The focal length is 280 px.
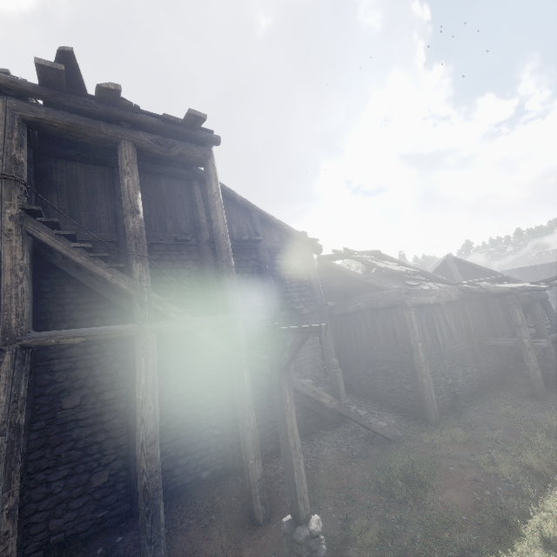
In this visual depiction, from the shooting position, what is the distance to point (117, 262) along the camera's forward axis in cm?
841

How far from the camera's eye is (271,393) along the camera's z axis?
10.1 meters

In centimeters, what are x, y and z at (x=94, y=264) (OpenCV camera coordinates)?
(-409, -32, 618)

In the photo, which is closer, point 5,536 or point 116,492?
point 5,536

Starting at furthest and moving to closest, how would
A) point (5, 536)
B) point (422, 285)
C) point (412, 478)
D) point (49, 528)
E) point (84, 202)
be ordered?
point (422, 285) → point (84, 202) → point (412, 478) → point (49, 528) → point (5, 536)

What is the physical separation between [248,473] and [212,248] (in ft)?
22.8

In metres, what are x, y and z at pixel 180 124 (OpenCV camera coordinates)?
(-2.70, -4.25, 7.67)

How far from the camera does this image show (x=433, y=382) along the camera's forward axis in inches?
467

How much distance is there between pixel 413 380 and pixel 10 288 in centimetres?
1318

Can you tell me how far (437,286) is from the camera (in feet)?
47.6

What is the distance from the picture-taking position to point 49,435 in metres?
6.71

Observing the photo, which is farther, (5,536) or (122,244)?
(122,244)

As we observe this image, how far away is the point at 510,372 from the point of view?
15.2 meters

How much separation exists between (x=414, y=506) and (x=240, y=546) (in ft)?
13.9

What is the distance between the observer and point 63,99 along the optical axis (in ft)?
21.1

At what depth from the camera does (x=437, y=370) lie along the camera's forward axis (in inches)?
480

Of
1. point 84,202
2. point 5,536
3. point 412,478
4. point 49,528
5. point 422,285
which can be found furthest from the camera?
point 422,285

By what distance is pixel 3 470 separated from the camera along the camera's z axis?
4.66 m

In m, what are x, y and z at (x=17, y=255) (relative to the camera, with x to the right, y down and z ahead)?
(-5.11, -0.45, 5.46)

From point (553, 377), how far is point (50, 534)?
19.5m

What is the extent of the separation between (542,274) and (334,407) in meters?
53.4

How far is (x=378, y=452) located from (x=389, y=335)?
4970 mm

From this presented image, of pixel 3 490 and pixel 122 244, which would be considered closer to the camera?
pixel 3 490
